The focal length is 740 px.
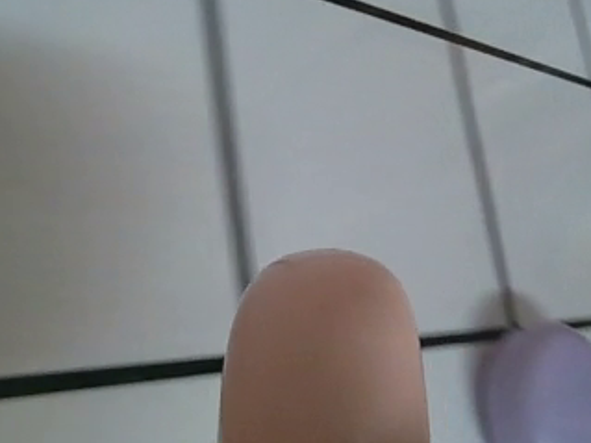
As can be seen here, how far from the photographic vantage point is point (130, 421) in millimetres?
138

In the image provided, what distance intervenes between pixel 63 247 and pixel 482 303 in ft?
0.42

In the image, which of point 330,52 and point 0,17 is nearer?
point 0,17

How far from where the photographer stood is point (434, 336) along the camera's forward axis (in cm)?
20.0

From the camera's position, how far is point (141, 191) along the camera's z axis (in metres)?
0.15

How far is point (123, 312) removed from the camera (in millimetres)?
143

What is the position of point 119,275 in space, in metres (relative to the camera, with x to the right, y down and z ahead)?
(-0.034, 0.011, 0.145)

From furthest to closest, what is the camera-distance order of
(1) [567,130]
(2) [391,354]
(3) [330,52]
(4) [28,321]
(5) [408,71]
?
(1) [567,130], (5) [408,71], (3) [330,52], (4) [28,321], (2) [391,354]

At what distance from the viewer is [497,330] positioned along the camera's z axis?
0.718ft

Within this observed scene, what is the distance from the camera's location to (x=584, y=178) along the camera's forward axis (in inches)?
11.11

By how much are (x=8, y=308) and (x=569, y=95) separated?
9.38 inches

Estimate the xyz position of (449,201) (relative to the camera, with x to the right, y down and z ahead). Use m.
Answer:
(0.047, -0.006, 0.220)

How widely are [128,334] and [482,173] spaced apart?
0.14 meters

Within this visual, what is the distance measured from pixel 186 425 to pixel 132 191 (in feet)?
0.16

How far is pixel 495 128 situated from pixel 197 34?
119 mm

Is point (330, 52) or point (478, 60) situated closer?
point (330, 52)

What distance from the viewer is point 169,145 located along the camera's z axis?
0.16m

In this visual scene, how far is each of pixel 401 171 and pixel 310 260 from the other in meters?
0.14

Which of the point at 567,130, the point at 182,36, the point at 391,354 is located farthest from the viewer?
the point at 567,130

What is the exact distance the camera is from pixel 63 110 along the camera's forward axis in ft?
0.48

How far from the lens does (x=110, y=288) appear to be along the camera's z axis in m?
0.14

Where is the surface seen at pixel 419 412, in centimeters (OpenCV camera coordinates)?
(1.2, 1.9, 7.1)

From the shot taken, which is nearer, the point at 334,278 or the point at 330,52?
the point at 334,278
